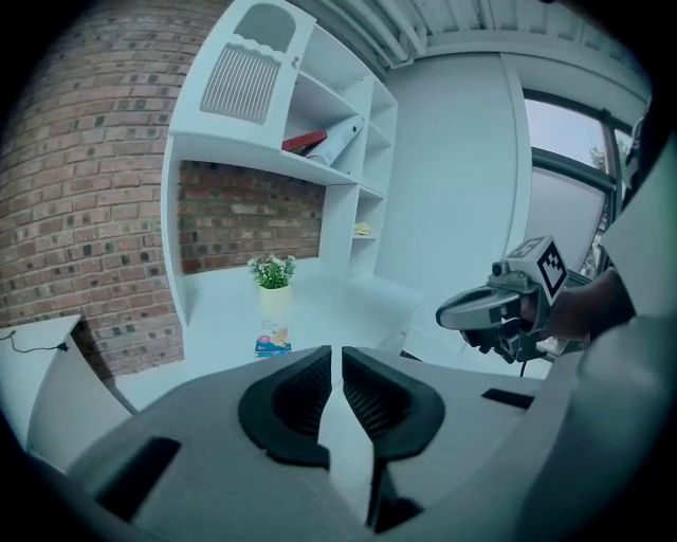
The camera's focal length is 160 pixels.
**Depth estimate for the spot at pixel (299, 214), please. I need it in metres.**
approximately 0.86 m

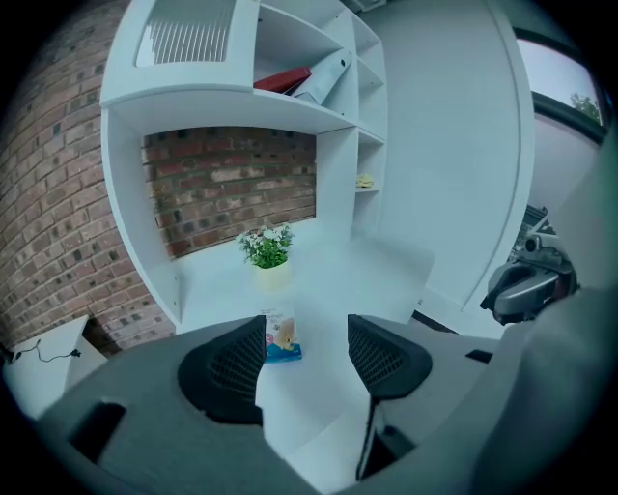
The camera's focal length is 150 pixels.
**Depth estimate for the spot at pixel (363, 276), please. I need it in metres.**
approximately 0.48 m

